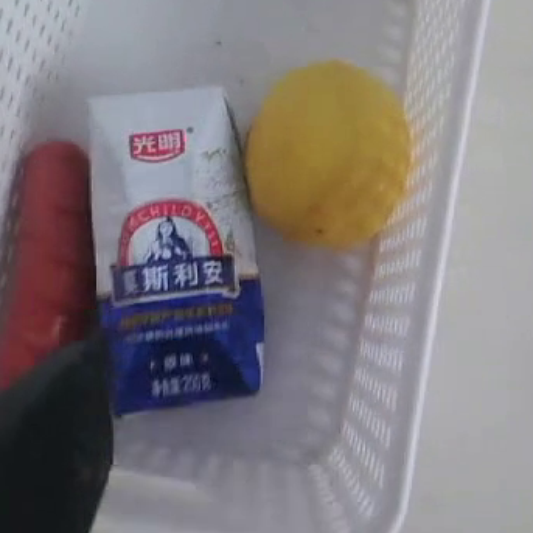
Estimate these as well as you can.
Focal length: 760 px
Is the lemon still farther away than 190 millimeters along the line the tool tip is pointing? Format: JSON -> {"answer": false}
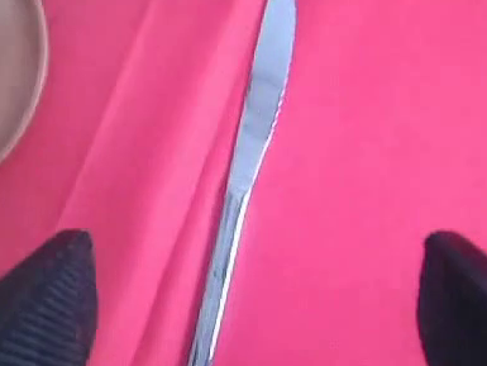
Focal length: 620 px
Is the knife located at x=276, y=38 still farther away than 83 millimeters along the line the tool tip is pointing? Format: JSON -> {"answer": true}
